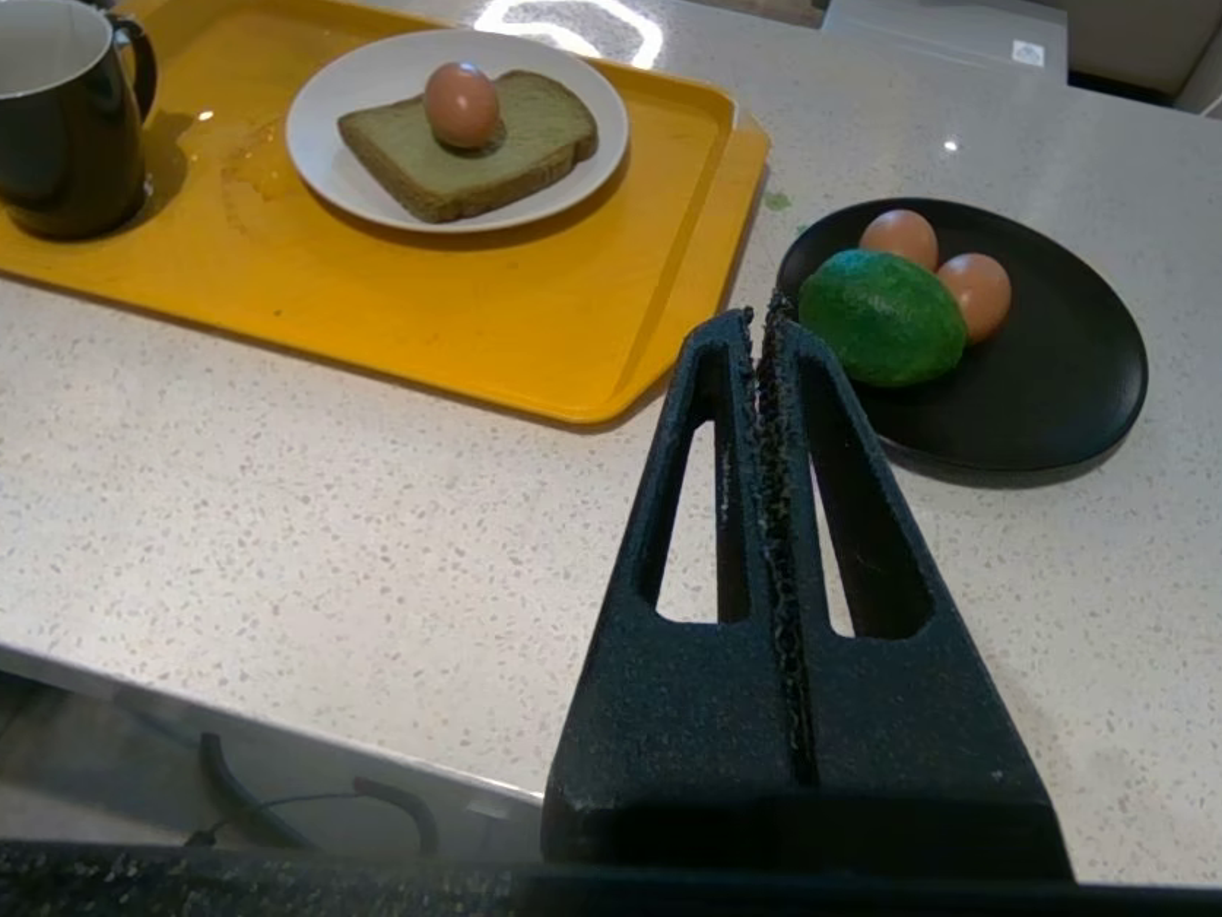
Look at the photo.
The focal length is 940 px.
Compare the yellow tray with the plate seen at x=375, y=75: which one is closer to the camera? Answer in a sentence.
The yellow tray is nearer.
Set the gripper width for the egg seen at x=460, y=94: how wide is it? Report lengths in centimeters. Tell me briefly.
Maybe 4.3 cm.
